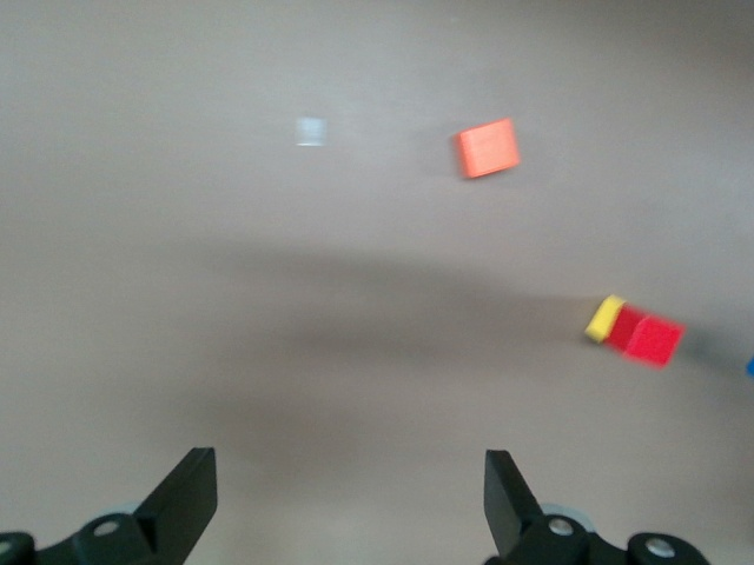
Operator: Right or left: which way to slide the gripper toward the red block seen at (648, 338)?
A. right B. left
Robot: A
Operator: How far is the red block seen at (648, 338) from where the picture was taken?
A. 83.5 cm B. 16.8 cm C. 48.9 cm D. 28.7 cm
Robot: C
